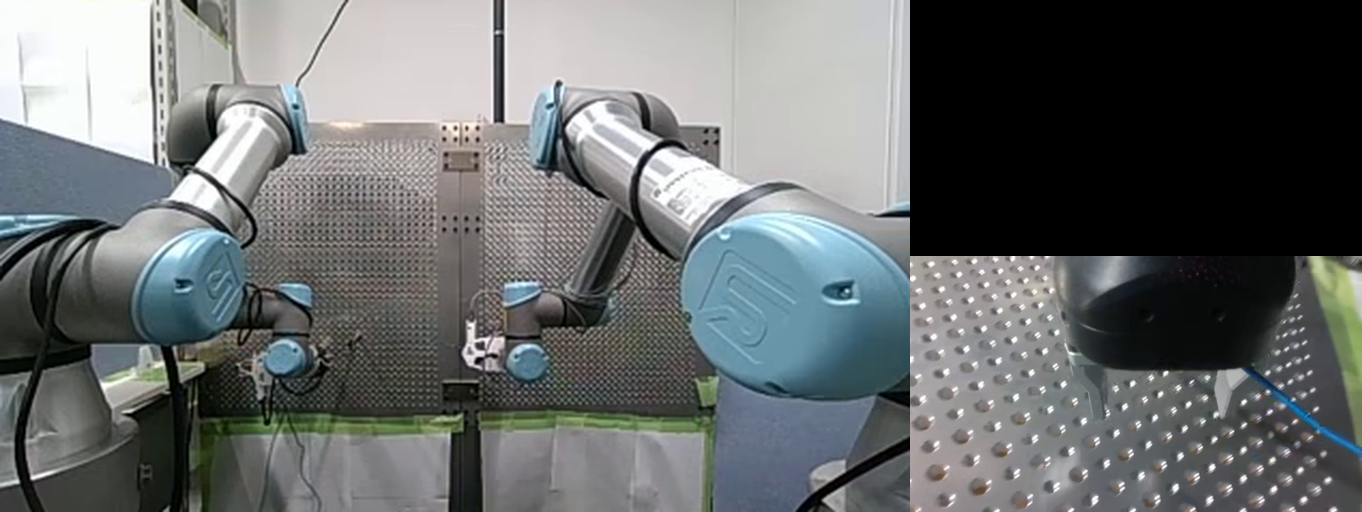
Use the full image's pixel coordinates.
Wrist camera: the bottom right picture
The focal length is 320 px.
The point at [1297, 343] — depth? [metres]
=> Roughly 0.297 m
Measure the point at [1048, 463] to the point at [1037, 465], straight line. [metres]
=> Roughly 0.006 m
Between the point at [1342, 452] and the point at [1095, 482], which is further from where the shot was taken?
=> The point at [1342, 452]
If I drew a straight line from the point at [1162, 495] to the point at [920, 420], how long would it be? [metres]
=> Roughly 0.128 m
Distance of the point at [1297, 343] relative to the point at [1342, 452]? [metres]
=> Roughly 0.111 m
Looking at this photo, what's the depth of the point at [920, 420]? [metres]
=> Roughly 0.160 m
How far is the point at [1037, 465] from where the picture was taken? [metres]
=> Roughly 0.163 m
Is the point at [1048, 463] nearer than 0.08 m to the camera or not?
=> No
